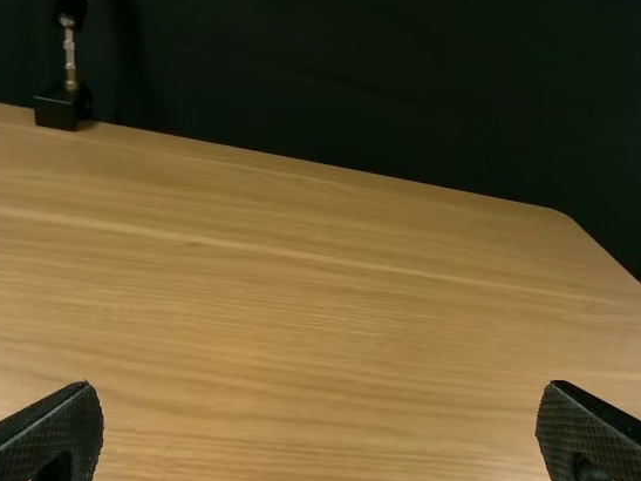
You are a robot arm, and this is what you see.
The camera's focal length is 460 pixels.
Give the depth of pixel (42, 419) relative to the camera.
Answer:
I'd say 8 cm.
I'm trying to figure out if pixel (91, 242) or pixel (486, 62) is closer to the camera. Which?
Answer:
Pixel (91, 242).
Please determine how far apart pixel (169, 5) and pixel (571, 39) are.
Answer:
55 cm
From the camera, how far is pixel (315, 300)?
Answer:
37 cm, roughly.
